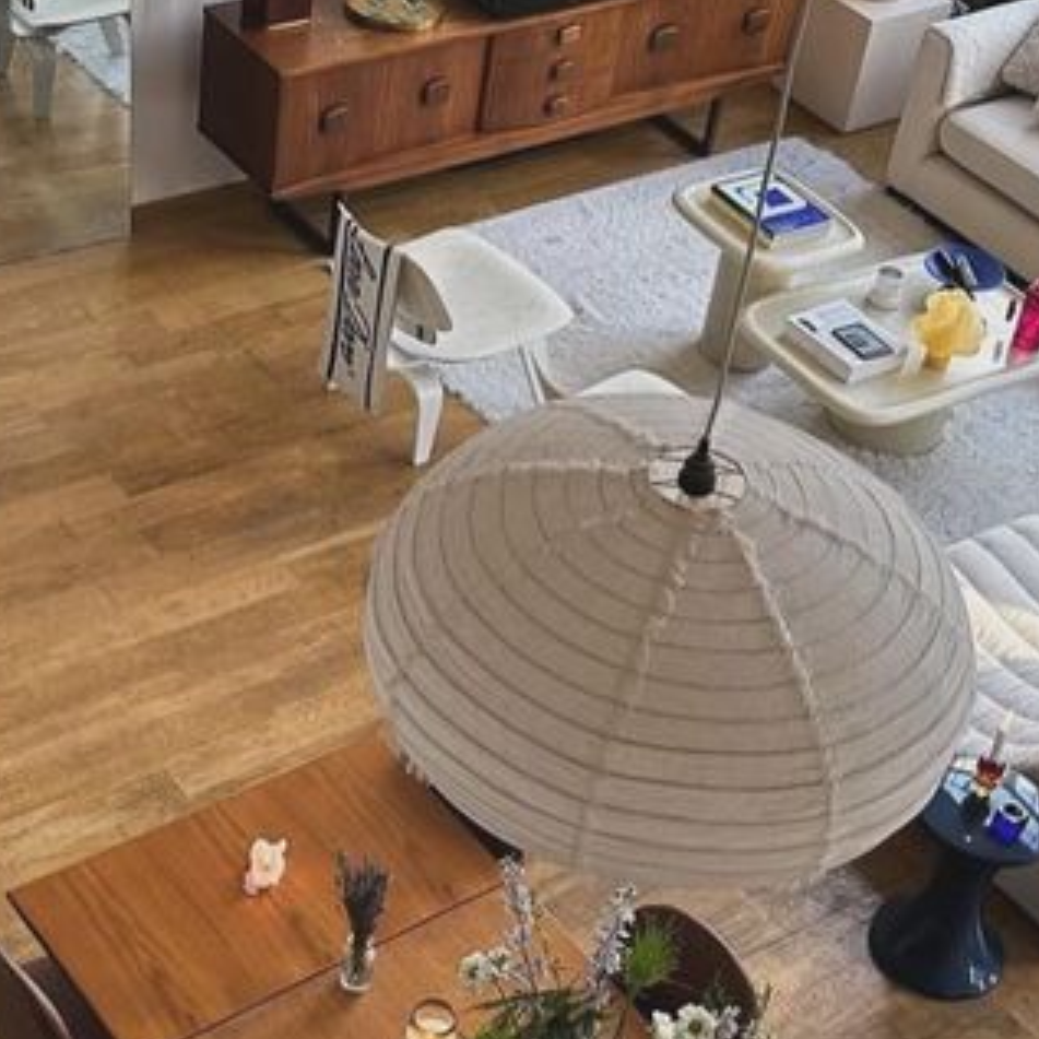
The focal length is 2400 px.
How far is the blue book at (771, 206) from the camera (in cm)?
670.3
